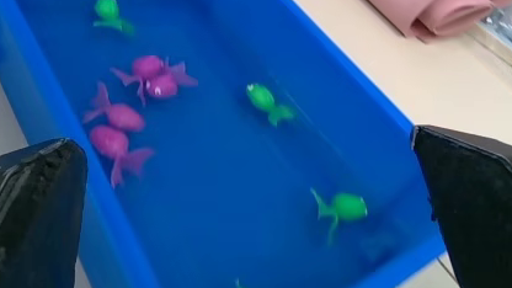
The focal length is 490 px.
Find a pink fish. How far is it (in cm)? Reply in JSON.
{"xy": [112, 144], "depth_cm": 27.8}
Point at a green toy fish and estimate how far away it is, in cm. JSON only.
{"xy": [107, 9], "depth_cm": 35.4}
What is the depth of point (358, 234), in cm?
30.6
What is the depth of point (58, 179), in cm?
8.0
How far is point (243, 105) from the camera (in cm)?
35.5
